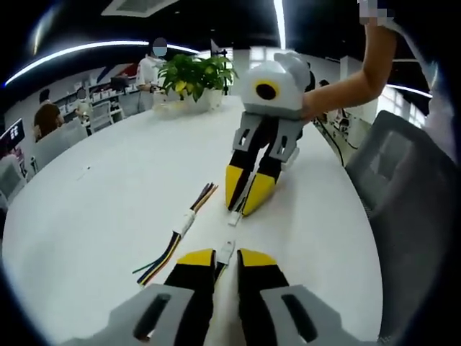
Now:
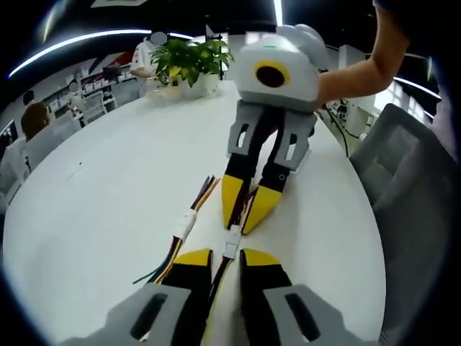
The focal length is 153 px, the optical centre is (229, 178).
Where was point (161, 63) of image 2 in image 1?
[168, 78]
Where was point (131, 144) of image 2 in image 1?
[138, 152]
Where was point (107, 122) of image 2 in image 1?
[115, 131]
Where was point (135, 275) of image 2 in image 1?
[135, 265]
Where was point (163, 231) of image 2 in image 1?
[164, 227]
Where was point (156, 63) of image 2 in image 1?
[163, 77]
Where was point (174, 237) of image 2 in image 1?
[174, 232]
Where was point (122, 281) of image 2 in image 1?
[121, 270]
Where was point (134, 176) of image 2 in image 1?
[140, 180]
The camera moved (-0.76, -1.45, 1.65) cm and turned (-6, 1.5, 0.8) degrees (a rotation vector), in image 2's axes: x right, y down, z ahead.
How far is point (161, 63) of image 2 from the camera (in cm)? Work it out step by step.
Same point in image 1: (168, 78)
Lens distortion: too large to triangulate
Depth ≈ 50.4 cm
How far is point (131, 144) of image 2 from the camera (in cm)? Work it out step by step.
Same point in image 1: (138, 152)
Lens distortion: too large to triangulate
Depth ≈ 28.8 cm
